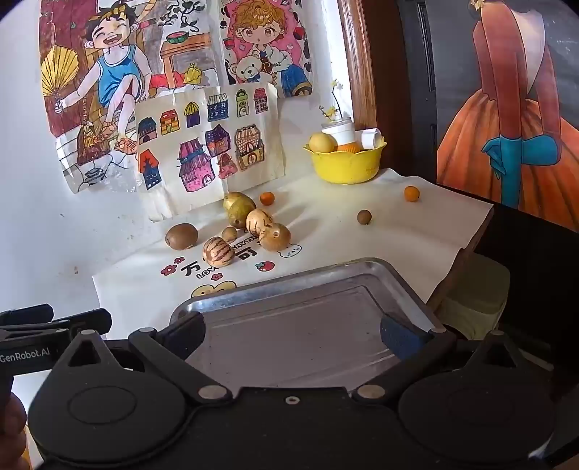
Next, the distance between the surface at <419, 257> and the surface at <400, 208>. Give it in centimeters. 17.5
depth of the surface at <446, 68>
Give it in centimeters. 57.0
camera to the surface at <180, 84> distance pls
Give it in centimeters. 44.2
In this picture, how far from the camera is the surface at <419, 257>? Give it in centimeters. 37.6
